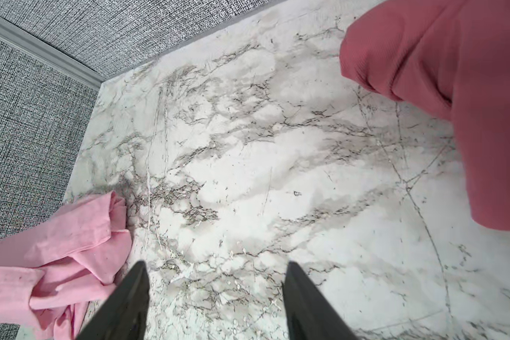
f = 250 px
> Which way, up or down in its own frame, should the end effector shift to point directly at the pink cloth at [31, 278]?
Down
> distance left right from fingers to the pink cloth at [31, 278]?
Left: 0.277 m
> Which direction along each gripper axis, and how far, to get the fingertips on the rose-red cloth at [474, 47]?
Right: 0.151 m, then up: 0.064 m, then forward: 0.088 m
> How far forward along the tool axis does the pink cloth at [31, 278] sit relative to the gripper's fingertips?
About 0.188 m
